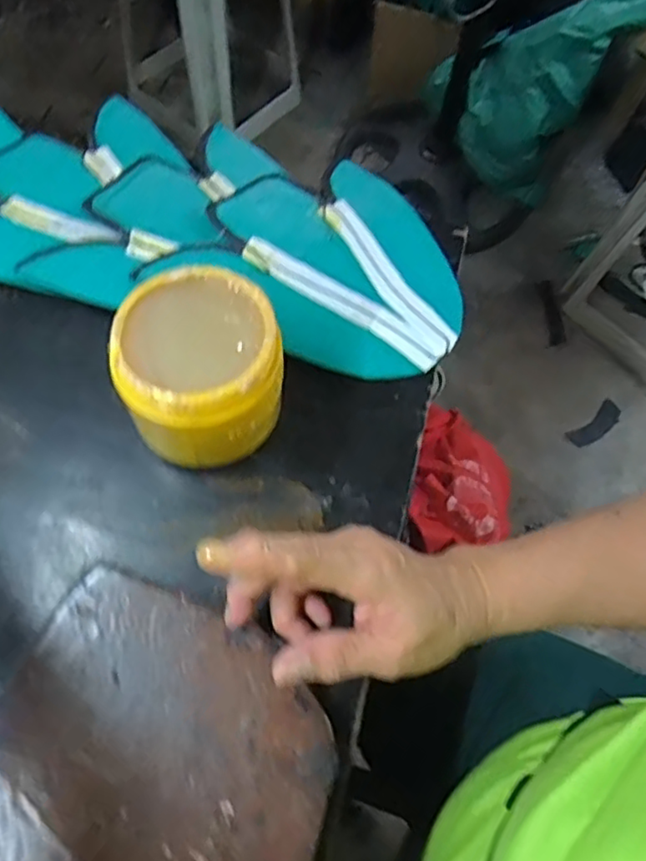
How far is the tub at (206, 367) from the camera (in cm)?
37.1
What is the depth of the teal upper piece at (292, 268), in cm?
46.8
